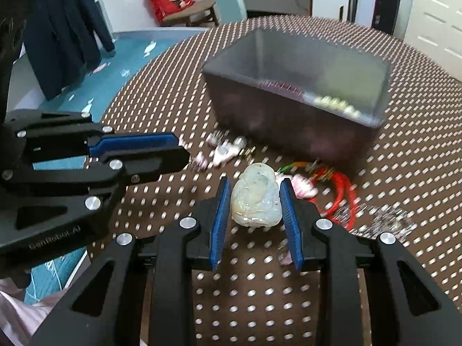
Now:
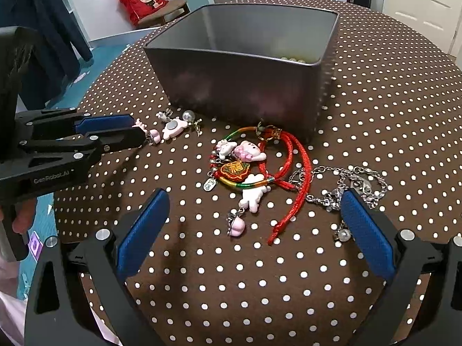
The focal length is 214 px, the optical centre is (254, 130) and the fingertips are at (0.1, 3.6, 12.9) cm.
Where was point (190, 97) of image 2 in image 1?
[242, 124]
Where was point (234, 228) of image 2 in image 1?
[286, 258]
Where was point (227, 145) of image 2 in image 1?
[280, 178]
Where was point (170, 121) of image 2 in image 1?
[220, 145]
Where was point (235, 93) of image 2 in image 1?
[289, 130]
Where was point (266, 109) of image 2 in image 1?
[318, 148]
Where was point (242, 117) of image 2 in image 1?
[294, 151]
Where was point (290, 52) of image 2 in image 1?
[340, 91]
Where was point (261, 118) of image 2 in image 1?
[316, 156]
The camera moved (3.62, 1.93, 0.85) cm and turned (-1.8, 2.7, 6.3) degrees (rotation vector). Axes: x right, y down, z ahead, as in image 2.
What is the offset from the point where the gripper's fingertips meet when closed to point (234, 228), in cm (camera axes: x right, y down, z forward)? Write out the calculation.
Match in image 1: (286, 258)
Lens distortion: too large to triangulate
Estimated depth ≈ 11.4 cm
Right of the camera ≈ -1.2 cm
Down from the camera ≈ 5.7 cm
Offset = (right, down, depth) − fingertips = (-1.2, 5.7, 11.4) − (0.1, 3.6, 12.9) = (-1.3, 2.1, -1.5) cm
Would closing now pinch that exact spot? maybe
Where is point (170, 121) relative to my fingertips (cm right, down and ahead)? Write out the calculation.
Match in image 1: (220, 145)
Lens distortion: too large to triangulate
Estimated depth ≈ 18.4 cm
Right of the camera ≈ -7.7 cm
Down from the camera ≈ -0.9 cm
Offset = (right, down, depth) − fingertips = (-7.7, -0.9, 18.4) − (0.1, 3.6, 12.9) = (-7.8, -4.5, 5.5) cm
Would closing now pinch that exact spot? no
